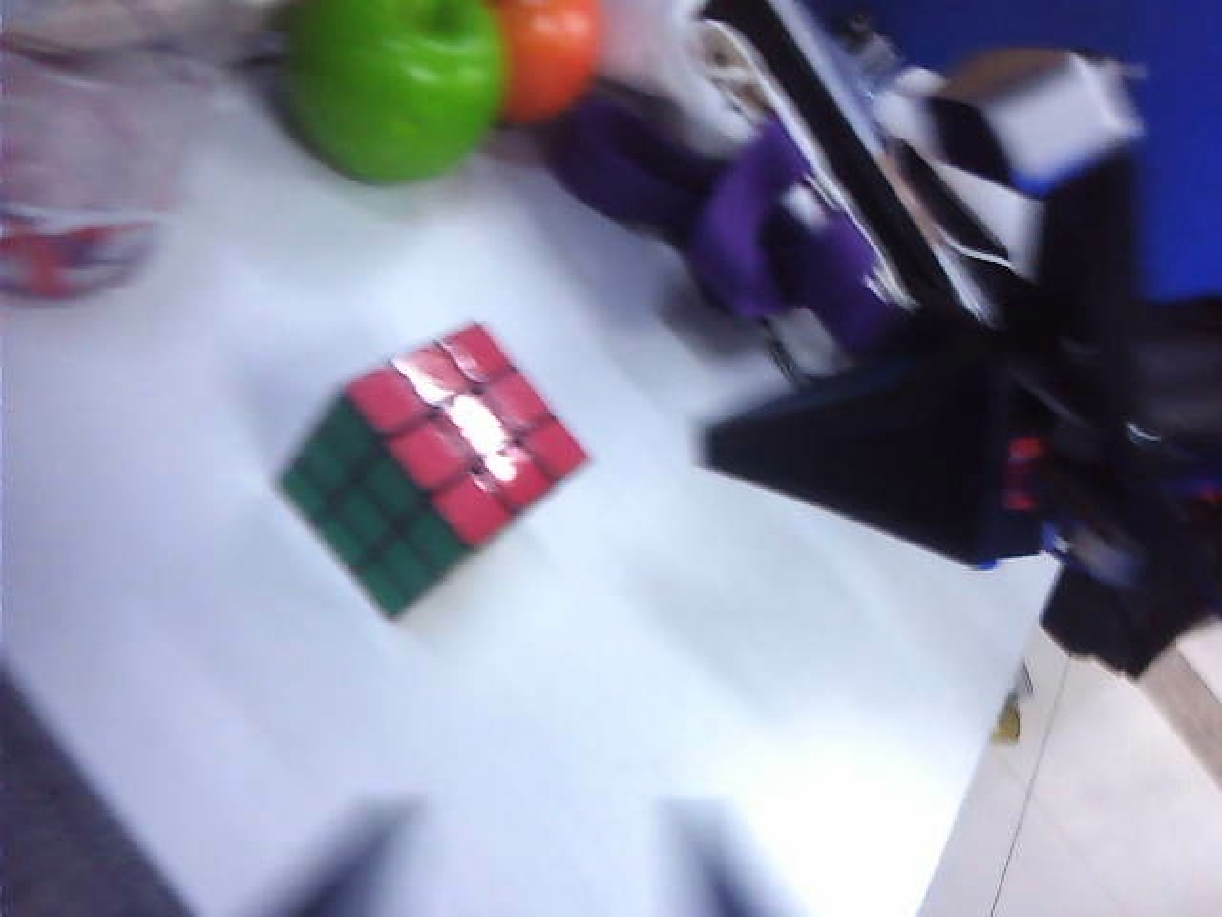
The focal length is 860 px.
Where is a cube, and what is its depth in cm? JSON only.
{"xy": [434, 447], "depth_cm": 23.6}
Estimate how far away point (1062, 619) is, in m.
0.958
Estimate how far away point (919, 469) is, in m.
0.245
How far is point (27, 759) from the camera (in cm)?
18.3
